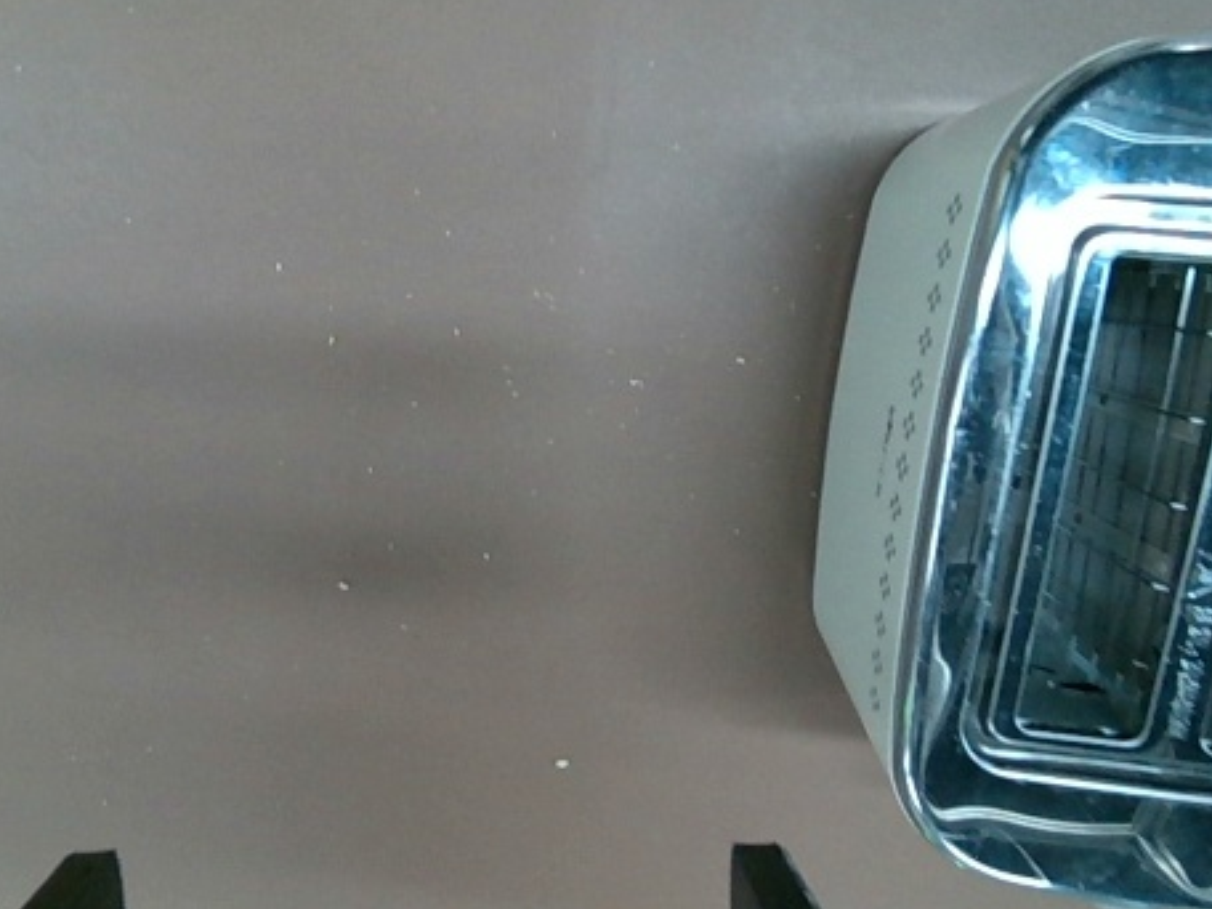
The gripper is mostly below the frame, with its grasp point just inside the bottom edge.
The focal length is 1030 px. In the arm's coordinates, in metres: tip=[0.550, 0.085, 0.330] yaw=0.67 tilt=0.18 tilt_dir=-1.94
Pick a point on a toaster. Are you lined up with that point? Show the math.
Toaster: at (1077, 559)
Going straight down, the gripper lands at: (576, 470)
Gap right in the picture ≈ 0.184 m
Gap up in the picture ≈ -0.011 m
Picture right, in the arm's axes = (cos(yaw), sin(yaw)) = (cos(0.67), sin(0.67)) = (0.784, 0.621)
Picture up, in the arm's axes = (-sin(yaw), cos(yaw)) = (-0.621, 0.784)
Move = gap right · picture right + gap up · picture up = 0.184 · (0.784, 0.621) + (-0.011) · (-0.621, 0.784) = (0.151, 0.106) m
Goal = tip + move = (0.550, 0.085) + (0.151, 0.106) = (0.701, 0.191) m
Distance to move = √(0.151² + 0.106²) = 0.184 m
Lined up (within 0.02 m)? 0.184 ≥ 0.02, so no
